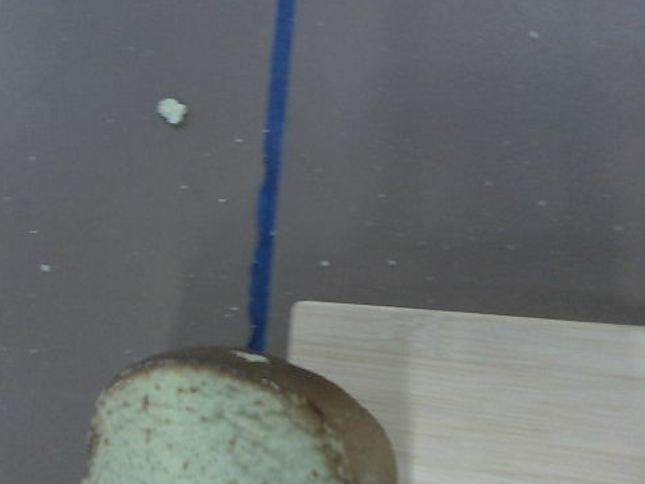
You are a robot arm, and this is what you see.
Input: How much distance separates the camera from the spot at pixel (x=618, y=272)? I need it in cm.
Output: 23.1 cm
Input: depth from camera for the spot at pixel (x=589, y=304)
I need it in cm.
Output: 23.2 cm
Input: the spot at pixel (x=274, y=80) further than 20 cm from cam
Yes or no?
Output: Yes
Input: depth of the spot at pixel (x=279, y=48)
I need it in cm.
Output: 29.0 cm
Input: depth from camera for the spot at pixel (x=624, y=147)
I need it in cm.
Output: 23.7 cm
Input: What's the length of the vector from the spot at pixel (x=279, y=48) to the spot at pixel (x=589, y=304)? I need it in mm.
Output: 174 mm
